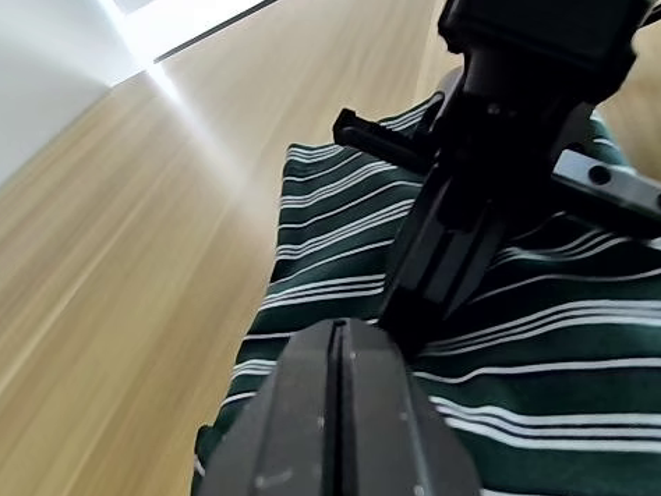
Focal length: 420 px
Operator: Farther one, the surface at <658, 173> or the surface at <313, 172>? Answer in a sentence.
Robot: It would be the surface at <313, 172>.
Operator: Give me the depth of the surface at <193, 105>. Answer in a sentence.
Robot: Its depth is about 55.0 centimetres.
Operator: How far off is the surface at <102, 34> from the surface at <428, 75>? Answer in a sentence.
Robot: The distance is about 84.4 centimetres.
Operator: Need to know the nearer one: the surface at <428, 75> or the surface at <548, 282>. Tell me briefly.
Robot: Closer: the surface at <548, 282>
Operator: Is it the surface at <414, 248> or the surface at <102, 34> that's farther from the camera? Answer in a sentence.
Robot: I'd go with the surface at <102, 34>.
